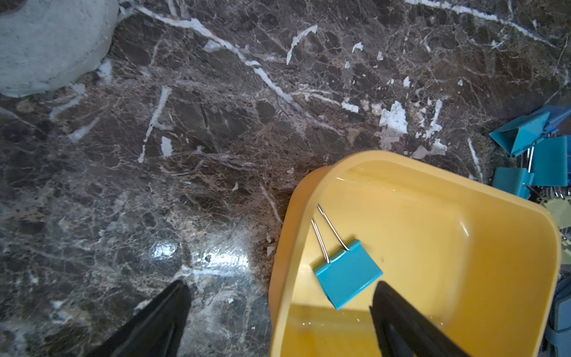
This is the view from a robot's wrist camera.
What is the fingertip distance to the teal binder clip @ (349, 272) (meters)? Digits only. 0.10
